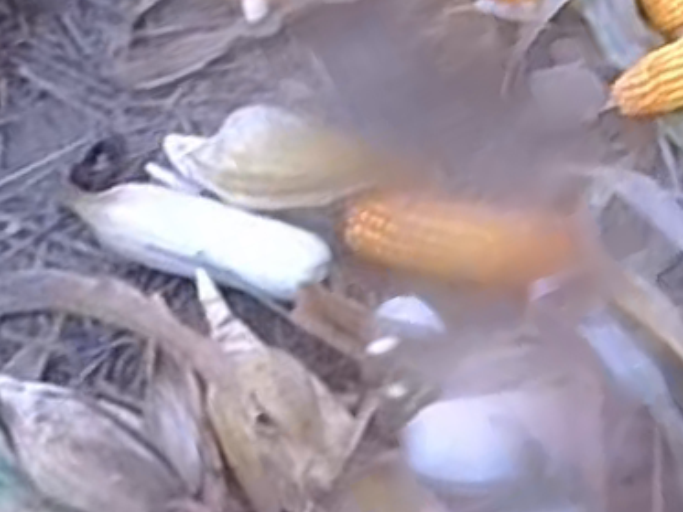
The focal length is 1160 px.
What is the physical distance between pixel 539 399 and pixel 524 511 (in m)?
0.071

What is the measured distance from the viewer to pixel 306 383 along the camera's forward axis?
71.6 cm

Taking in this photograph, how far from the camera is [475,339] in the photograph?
2.551 feet

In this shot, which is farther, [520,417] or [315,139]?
[315,139]

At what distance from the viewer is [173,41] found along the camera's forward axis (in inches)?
37.44

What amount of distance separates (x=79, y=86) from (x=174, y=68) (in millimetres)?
75

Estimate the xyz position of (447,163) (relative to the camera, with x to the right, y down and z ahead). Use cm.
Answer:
(8.5, -7.4, 92.2)

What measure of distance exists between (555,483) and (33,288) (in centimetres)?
39.3

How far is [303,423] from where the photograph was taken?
2.221 ft

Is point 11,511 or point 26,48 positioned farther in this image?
point 26,48

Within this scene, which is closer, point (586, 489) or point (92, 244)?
point (586, 489)

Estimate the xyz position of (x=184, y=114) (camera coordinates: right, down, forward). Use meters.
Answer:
(-0.122, -0.110, 0.913)

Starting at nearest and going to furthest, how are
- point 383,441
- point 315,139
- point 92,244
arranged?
point 383,441
point 315,139
point 92,244

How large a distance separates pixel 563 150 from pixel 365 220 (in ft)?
0.591

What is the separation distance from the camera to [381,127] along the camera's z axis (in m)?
0.923

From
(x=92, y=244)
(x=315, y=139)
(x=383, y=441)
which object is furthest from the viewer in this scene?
(x=92, y=244)

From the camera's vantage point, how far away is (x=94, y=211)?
0.872 meters

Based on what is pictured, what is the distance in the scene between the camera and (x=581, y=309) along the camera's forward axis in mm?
729

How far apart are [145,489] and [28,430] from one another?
0.107 meters

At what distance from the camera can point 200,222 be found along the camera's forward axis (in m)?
0.846

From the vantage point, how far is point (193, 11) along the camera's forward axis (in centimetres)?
96.3

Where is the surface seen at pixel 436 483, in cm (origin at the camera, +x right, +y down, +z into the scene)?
(5.6, 13.4, 68.5)

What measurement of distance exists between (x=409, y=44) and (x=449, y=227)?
0.164 meters
